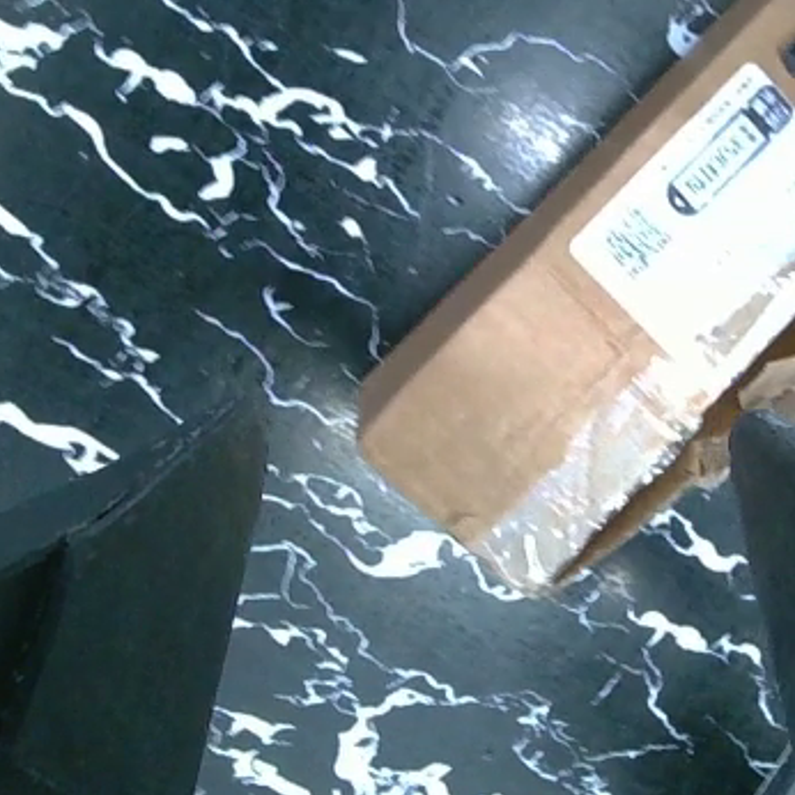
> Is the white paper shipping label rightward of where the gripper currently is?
Yes
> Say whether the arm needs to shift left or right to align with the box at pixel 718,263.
Right, that's it.
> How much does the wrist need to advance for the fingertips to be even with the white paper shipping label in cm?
10.6 cm more.
